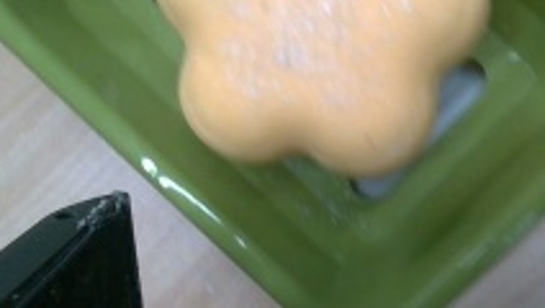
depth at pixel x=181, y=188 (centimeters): 12
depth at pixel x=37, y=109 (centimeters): 17
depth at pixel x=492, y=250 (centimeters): 11
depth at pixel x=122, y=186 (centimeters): 17
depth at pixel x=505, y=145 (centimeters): 13
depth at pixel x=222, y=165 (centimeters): 13
